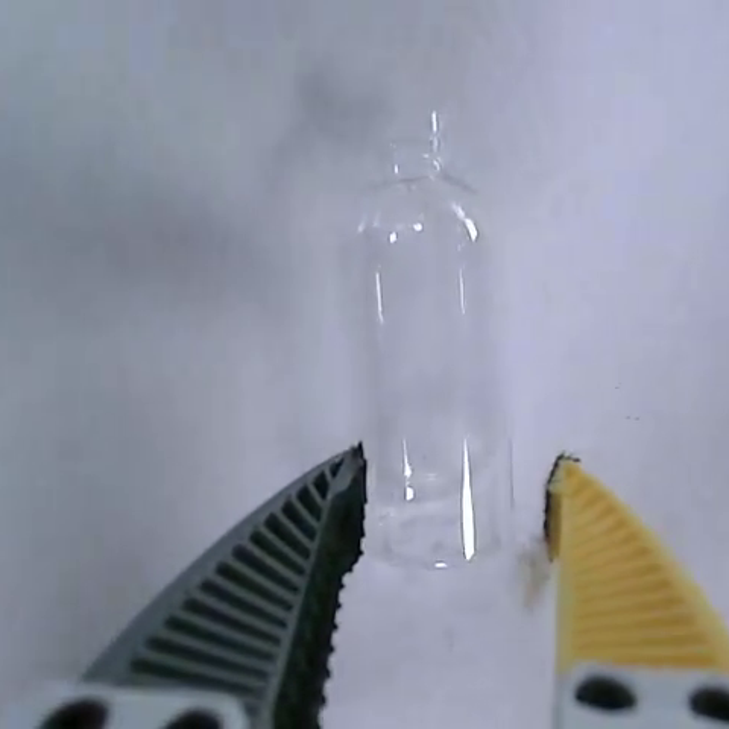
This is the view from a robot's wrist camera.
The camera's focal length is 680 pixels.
How long is it, the bottle in m? Leave out the unit.
=> 0.126
need width of the bottle
Measure in m. Leave out the unit.
=> 0.039
how far away is the bottle from the camera in this shot
Measure in m. Leave out the unit.
=> 0.204
